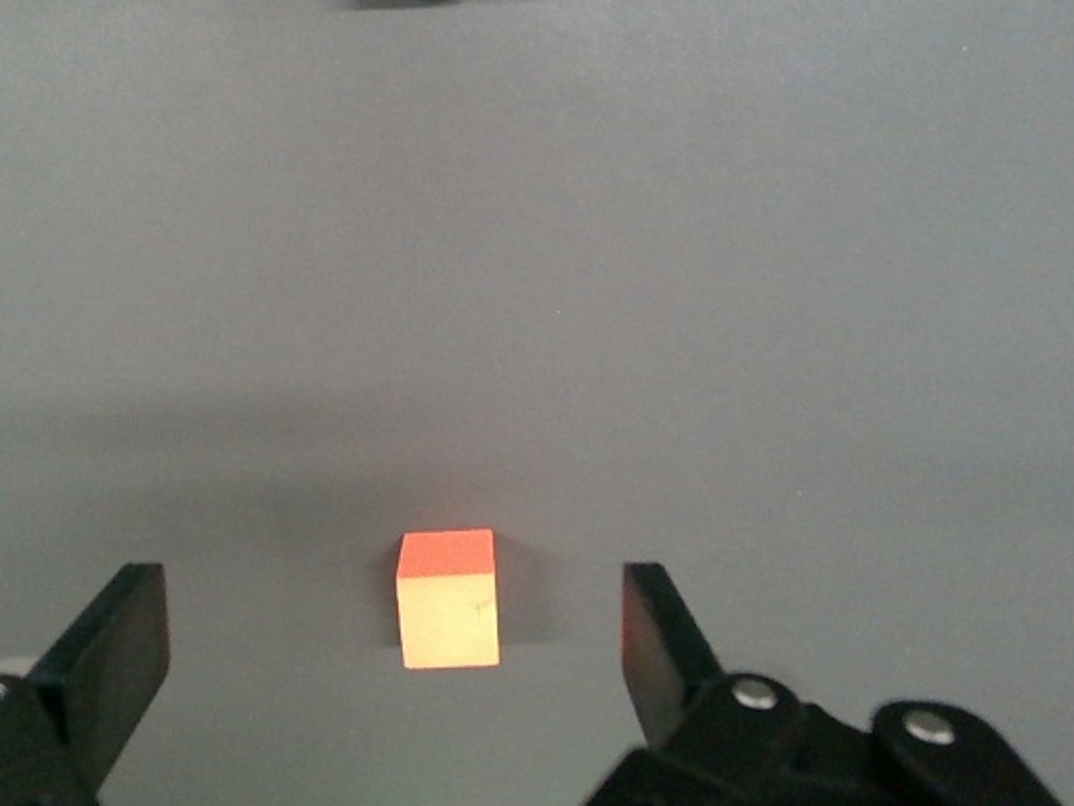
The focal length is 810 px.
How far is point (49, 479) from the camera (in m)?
0.561
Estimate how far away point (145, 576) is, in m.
0.145
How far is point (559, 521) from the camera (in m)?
0.544
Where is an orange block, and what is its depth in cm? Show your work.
Position in the image: (447, 567)
Opposite edges: (443, 531), (450, 667)
Apparent size = √((450 − 443)² + (667 − 531)²) = 136 px
Actual size ≈ 8.4 cm
Depth = focal length × actual size ÷ apparent size = 810 × 8.4 ÷ 136 = 50.0 cm
